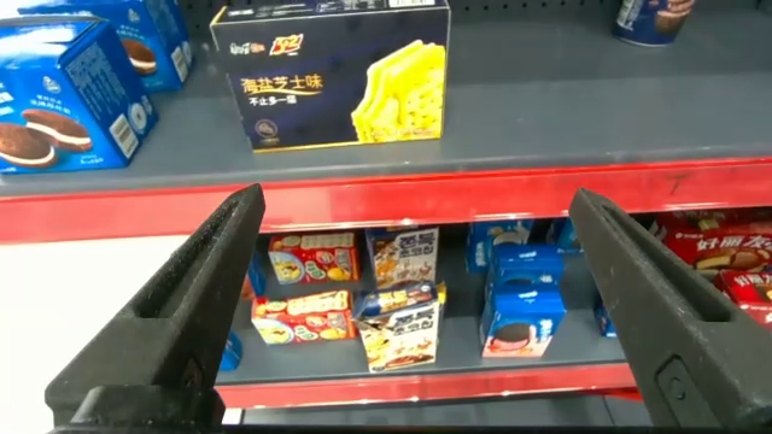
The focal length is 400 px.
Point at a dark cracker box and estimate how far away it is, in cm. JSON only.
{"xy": [344, 72], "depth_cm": 27.5}
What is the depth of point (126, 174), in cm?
30.0
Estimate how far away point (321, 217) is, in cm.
28.7
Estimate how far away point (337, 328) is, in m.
0.595
